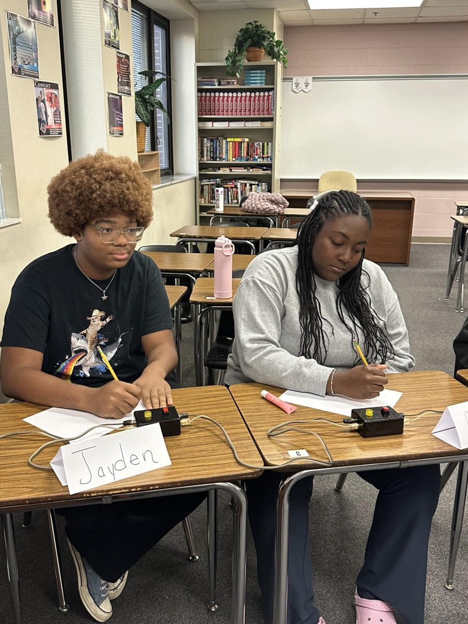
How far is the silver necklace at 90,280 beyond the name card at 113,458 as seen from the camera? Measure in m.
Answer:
By about 0.45m.
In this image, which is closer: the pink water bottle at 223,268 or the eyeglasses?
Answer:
the eyeglasses
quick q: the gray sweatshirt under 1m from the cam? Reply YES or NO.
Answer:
NO
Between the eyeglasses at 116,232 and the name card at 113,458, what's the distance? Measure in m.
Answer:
It's about 0.68m.
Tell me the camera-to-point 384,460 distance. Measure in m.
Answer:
I'd say 1.94m.
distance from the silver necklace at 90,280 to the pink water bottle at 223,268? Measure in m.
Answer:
approx 0.99m
